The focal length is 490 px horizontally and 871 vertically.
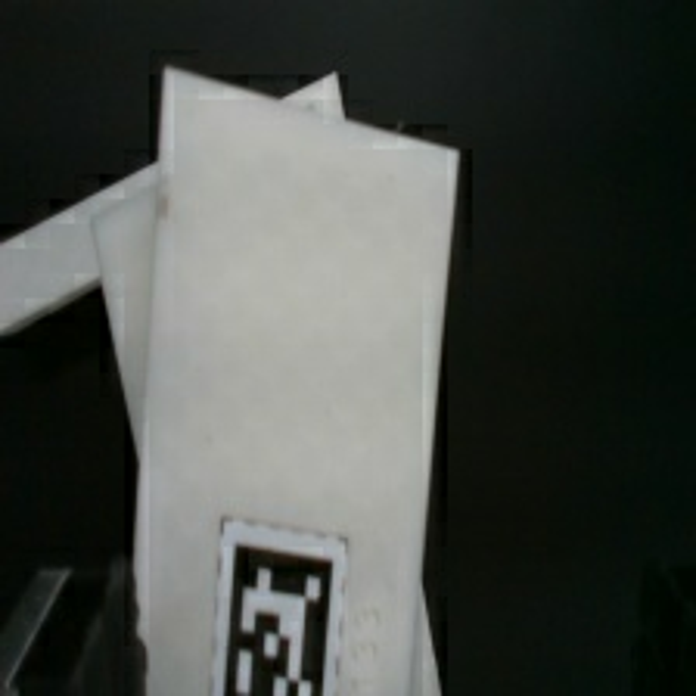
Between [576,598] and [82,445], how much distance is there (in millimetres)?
275

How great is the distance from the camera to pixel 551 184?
0.894 feet

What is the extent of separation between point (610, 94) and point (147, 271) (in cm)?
25.7

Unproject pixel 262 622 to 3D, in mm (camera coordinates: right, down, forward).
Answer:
(-18, 31, 97)

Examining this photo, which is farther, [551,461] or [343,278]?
[551,461]

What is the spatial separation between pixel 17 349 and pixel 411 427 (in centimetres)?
23.0

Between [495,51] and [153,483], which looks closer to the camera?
[153,483]

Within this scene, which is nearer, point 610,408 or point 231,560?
point 231,560

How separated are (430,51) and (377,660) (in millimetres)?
206

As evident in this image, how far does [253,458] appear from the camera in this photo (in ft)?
0.31

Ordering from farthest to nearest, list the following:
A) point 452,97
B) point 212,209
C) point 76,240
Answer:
point 452,97 → point 76,240 → point 212,209

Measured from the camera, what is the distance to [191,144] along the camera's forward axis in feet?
0.30

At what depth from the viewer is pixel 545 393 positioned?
0.911 feet

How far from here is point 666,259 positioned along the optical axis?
0.28 m

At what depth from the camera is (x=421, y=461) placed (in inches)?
3.89

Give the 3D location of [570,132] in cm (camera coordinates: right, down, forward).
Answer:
(12.0, -6.6, 27.3)

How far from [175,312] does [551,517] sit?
248mm

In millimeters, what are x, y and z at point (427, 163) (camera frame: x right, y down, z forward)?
(14, -20, 95)

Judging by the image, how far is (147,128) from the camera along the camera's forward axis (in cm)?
24.5

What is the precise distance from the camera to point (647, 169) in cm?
28.0

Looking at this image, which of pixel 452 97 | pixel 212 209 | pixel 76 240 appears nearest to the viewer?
pixel 212 209

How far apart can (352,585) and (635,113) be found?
0.26m

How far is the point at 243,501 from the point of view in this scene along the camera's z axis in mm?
95
